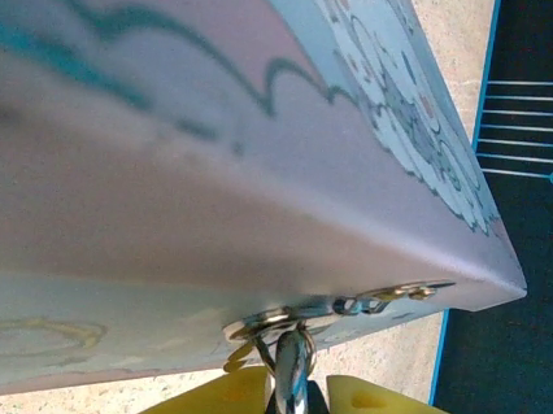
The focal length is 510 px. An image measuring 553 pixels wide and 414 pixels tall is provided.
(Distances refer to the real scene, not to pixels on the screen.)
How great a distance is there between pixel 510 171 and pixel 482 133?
6.1 centimetres

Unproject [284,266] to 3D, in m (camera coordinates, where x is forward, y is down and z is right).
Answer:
(0.060, 0.007, 0.001)

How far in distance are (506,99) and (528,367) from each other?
324 mm

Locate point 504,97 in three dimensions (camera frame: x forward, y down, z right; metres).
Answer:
(0.617, -0.135, 0.283)

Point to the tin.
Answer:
(269, 97)

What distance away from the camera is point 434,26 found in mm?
413

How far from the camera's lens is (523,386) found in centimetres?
57.8

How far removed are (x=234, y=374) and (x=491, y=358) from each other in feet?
1.967

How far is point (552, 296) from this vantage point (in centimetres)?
57.0

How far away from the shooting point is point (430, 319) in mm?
530

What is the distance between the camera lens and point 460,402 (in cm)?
61.5

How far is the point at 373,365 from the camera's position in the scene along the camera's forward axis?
40.7cm

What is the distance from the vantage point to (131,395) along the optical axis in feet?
0.637

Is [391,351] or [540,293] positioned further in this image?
[540,293]

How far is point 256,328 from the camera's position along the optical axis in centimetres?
8.1

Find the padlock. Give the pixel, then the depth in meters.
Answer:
(291, 382), 0.066 meters

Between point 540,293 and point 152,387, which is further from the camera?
point 540,293
